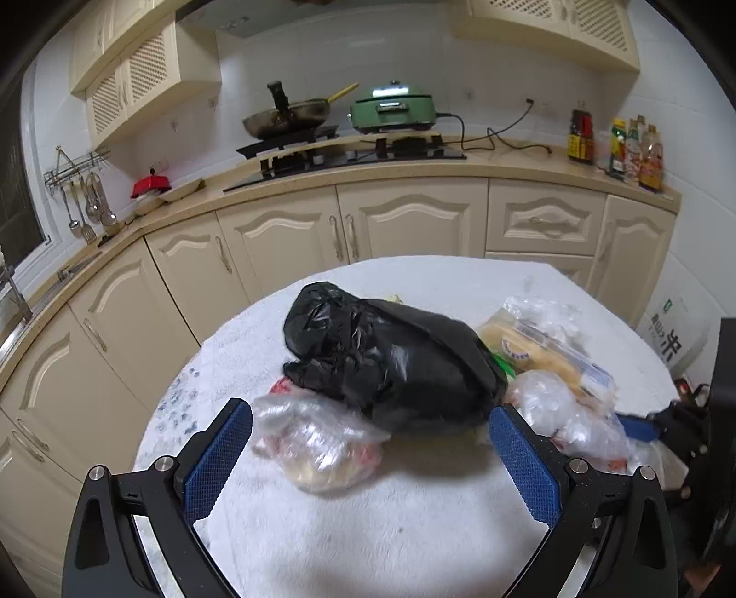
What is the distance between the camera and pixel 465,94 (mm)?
Estimated at 923 millimeters.

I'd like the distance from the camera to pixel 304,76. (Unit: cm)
Roughly 92.7 centimeters.

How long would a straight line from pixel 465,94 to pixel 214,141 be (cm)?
Just about 123.7 centimeters.

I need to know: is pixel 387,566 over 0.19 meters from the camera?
no

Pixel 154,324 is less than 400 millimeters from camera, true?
no

